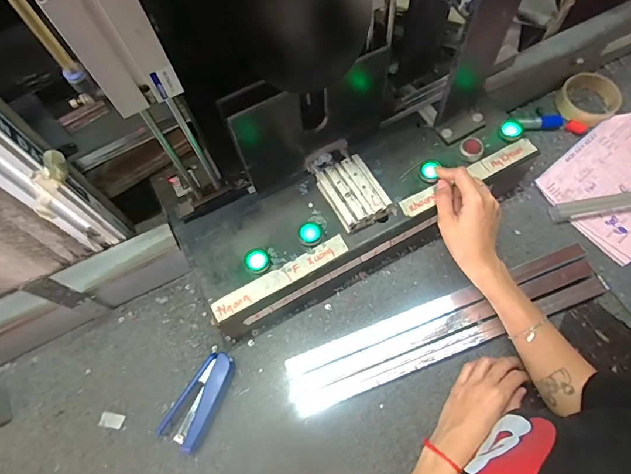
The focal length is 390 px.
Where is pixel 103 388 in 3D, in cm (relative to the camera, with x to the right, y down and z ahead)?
(-26.3, 18.9, 48.7)

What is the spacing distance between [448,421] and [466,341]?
0.098 metres

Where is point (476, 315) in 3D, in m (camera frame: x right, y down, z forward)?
(0.203, 0.099, 0.484)

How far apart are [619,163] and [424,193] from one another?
1.087ft

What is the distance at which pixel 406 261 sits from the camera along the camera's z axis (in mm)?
533

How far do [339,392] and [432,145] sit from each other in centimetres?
32.9

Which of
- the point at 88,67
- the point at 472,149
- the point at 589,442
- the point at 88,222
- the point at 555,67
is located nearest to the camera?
the point at 589,442

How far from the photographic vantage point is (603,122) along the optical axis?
58.8cm

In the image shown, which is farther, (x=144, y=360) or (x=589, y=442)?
(x=144, y=360)

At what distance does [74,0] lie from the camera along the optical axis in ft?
0.834

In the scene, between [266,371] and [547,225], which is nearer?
[266,371]

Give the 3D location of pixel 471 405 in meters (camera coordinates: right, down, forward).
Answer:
(0.171, 0.185, 0.415)

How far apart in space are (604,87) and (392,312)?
491 millimetres

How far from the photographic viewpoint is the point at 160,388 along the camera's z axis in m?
0.480

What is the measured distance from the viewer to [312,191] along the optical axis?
0.494 m

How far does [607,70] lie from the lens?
2.089 ft

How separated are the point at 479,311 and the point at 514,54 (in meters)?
0.352

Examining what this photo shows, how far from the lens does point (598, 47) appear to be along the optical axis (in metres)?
0.595

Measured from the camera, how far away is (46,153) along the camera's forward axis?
1.221 ft

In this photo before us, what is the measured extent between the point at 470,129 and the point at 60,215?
48.7 centimetres

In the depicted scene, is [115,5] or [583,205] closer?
[115,5]

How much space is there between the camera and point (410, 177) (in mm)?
488

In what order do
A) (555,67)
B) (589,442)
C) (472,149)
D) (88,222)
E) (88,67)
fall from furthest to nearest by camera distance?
1. (555,67)
2. (472,149)
3. (88,222)
4. (88,67)
5. (589,442)
